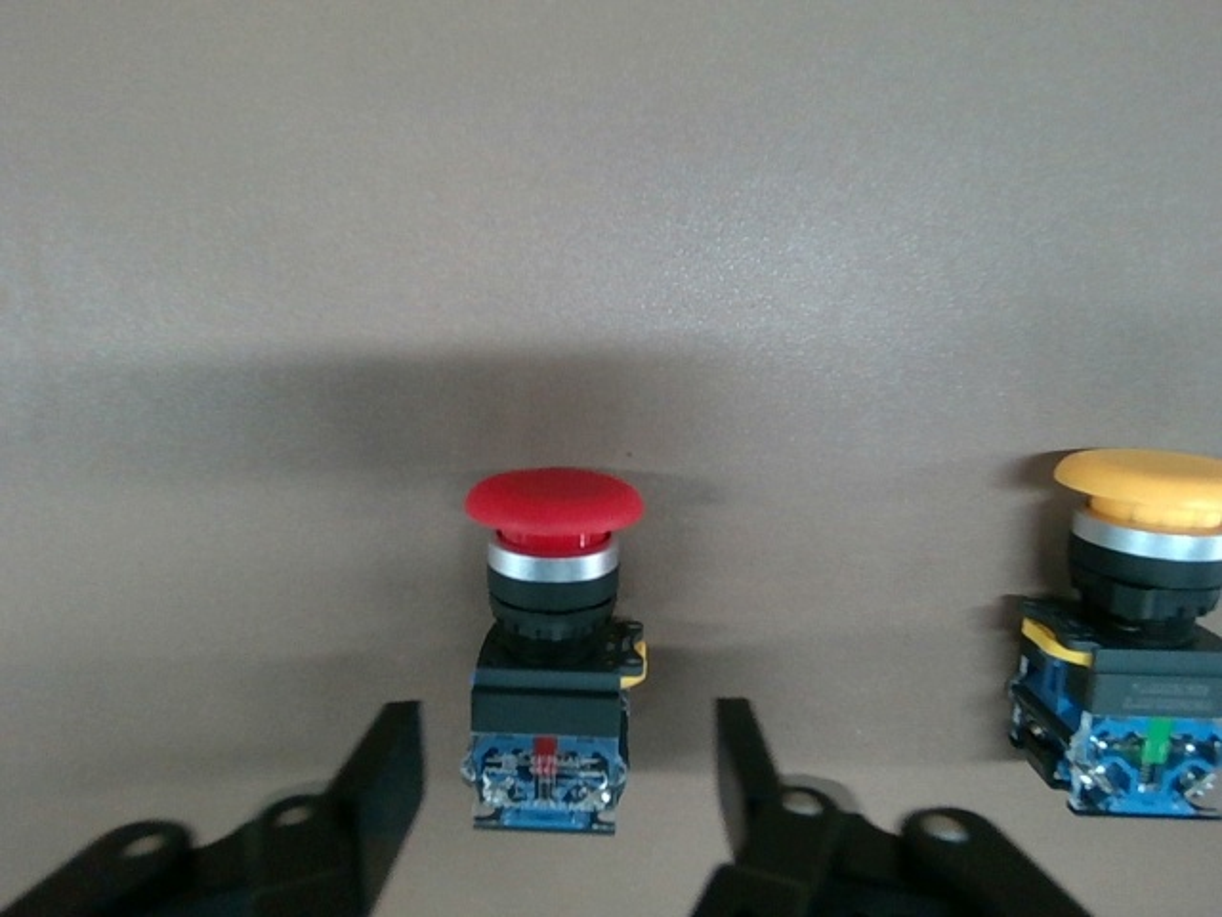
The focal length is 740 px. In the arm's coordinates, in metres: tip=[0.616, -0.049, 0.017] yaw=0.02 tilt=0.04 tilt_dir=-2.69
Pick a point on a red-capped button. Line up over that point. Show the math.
Red-capped button: at (556, 633)
Going straight down, the gripper lands at: (566, 730)
Error right in the picture ≈ 0.000 m
Error up in the picture ≈ 0.025 m
Picture right, in the arm's axes = (cos(yaw), sin(yaw)) = (cos(0.02), sin(0.02)) = (1.000, 0.020)
Picture up, in the arm's axes = (-sin(yaw), cos(yaw)) = (-0.020, 1.000)
Move = error right · picture right + error up · picture up = 0.000 · (1.000, 0.020) + 0.025 · (-0.020, 1.000) = (-0.001, 0.025) m
New position = tip + move = (0.616, -0.049) + (-0.001, 0.025) = (0.615, -0.024) m
Length of the move = √((-0.001)² + 0.025²) = 0.025 m
Lined up before moving (within 0.02 m)? 0.025 ≥ 0.02, so no
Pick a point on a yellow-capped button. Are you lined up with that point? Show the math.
Yellow-capped button: at (1137, 633)
Going straight down, the gripper lands at: (566, 730)
Error right in the picture ≈ 0.120 m
Error up in the picture ≈ 0.024 m
Picture right, in the arm's axes = (cos(yaw), sin(yaw)) = (cos(0.02), sin(0.02)) = (1.000, 0.020)
Picture up, in the arm's axes = (-sin(yaw), cos(yaw)) = (-0.020, 1.000)
Move = error right · picture right + error up · picture up = 0.120 · (1.000, 0.020) + 0.024 · (-0.020, 1.000) = (0.120, 0.026) m
New position = tip + move = (0.616, -0.049) + (0.120, 0.026) = (0.736, -0.023) m
Length of the move = √(0.120² + 0.026²) = 0.123 m
Lined up (within 0.02 m)? 0.123 ≥ 0.02, so no
